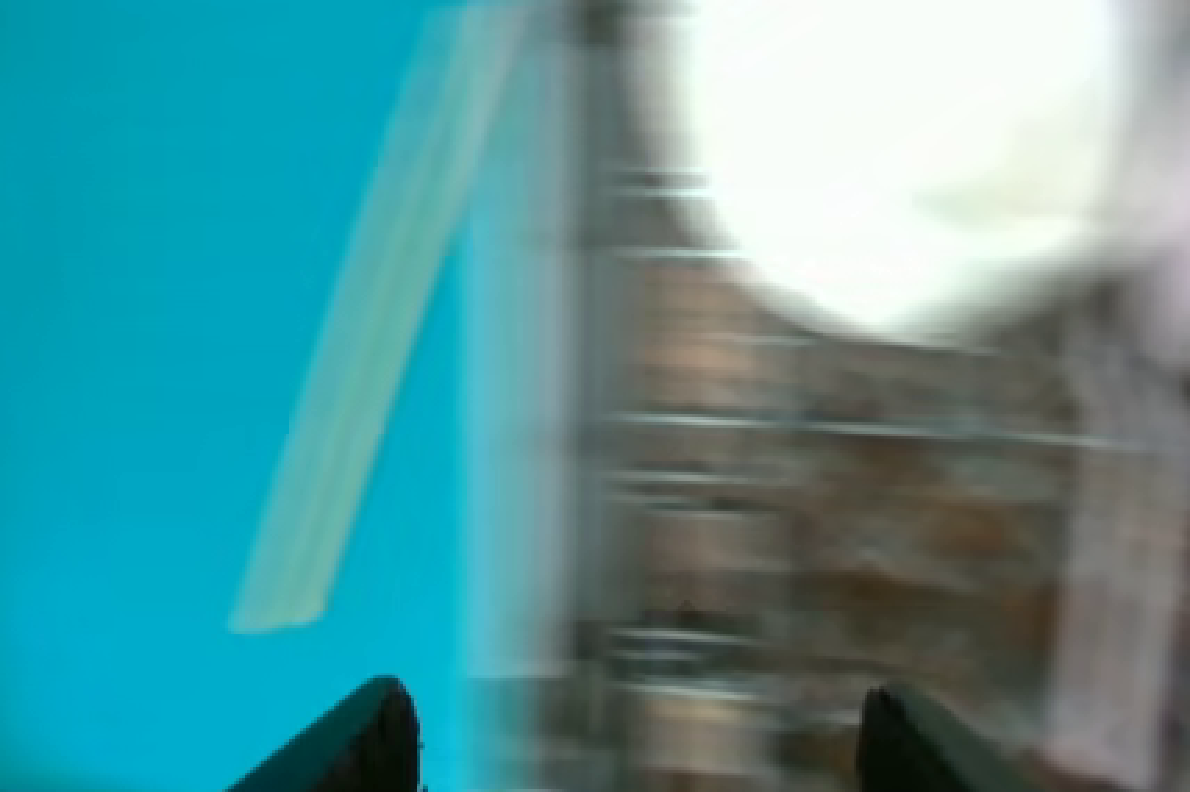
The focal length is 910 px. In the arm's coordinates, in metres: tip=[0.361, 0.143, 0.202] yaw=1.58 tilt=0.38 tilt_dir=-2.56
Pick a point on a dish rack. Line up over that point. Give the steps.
Dish rack: pixel (827, 498)
Spot straight below the gripper: (768, 437)
Offset right in the image ≈ 0.019 m
Offset up in the image ≈ -0.019 m
Image right, in the arm's axes = (cos(yaw), sin(yaw)) = (cos(1.58), sin(1.58)) = (-0.009, 1.000)
Image up, in the arm's axes = (-sin(yaw), cos(yaw)) = (-1.000, -0.009)
Move = offset right × image right + offset up × image up = 0.019 × (-0.009, 1.000) + (-0.019) × (-1.000, -0.009) = (0.019, 0.019) m
Goal = tip + move = (0.361, 0.143) + (0.019, 0.019) = (0.380, 0.162) m
Length of the move = √(0.019² + 0.019²) = 0.027 m
Already lined up (within 0.02 m)? 0.027 ≥ 0.02, so no
